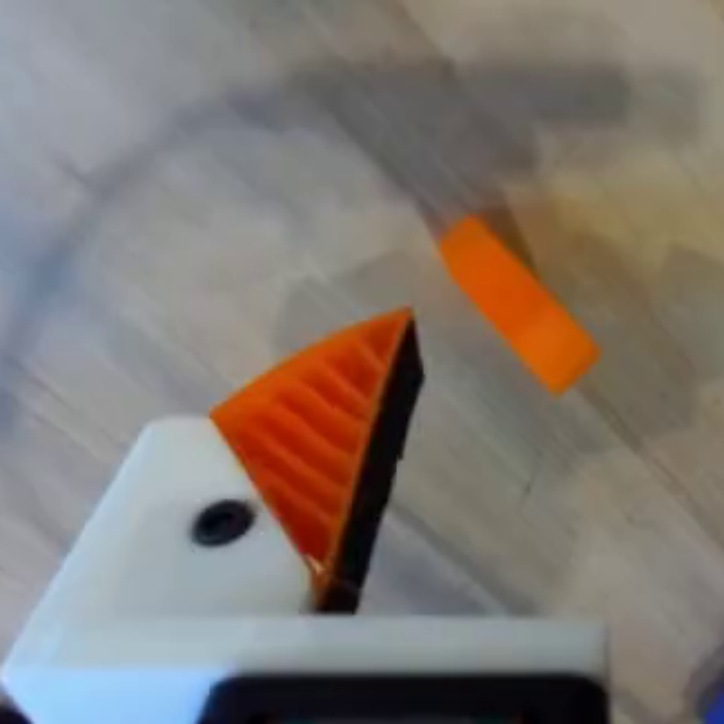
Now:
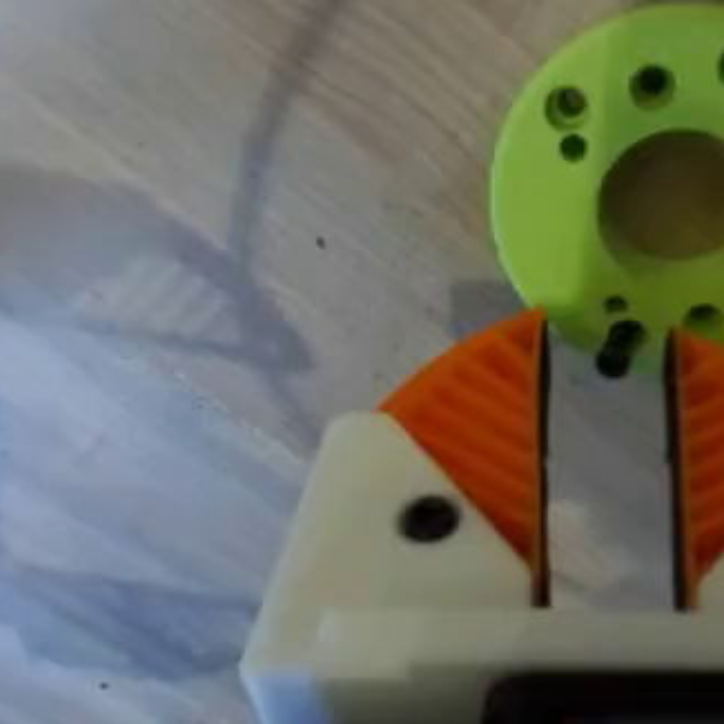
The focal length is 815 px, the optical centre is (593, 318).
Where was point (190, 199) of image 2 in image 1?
out of view
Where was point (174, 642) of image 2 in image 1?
out of view
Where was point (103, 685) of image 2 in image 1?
out of view
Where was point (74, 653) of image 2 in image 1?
out of view
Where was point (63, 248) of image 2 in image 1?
out of view
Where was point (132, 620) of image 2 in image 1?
out of view
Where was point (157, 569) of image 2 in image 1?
out of view
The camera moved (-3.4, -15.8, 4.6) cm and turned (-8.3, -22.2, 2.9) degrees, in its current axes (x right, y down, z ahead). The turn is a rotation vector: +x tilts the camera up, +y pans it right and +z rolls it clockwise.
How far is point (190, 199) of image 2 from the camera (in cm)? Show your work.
Match in image 1: out of view, so can't triangulate
Depth by eye ≈ 21.2 cm
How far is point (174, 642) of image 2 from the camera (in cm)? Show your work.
Match in image 1: out of view, so can't triangulate
Depth by eye ≈ 28.0 cm
